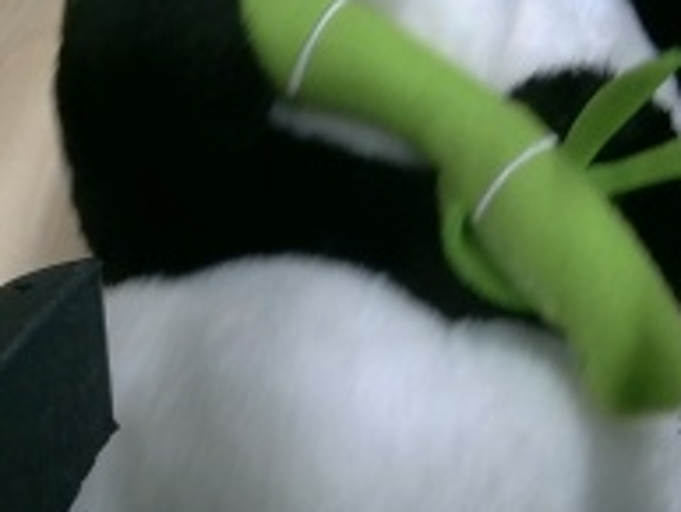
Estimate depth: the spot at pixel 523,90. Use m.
0.130

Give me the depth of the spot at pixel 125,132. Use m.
0.124

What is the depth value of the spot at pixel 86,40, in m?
0.121

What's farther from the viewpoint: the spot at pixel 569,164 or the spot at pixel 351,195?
spot at pixel 351,195

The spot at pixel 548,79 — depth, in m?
0.132

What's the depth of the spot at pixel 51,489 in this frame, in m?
0.077

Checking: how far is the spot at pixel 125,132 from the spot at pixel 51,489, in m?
0.065

